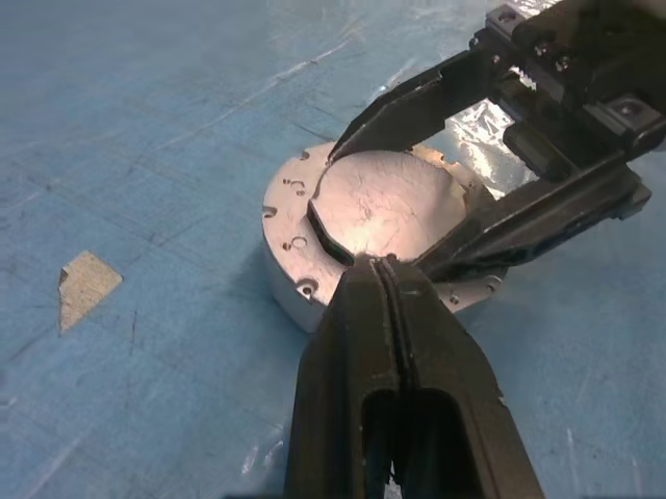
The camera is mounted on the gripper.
| the surface at (74,52) observed depth | 28.4 cm. |
| d(the surface at (60,136), the surface at (74,52)) | 10.7 cm. |
| camera range to the surface at (286,181) | 15.5 cm. |
| range the surface at (206,265) to the surface at (286,181) | 5.1 cm. |
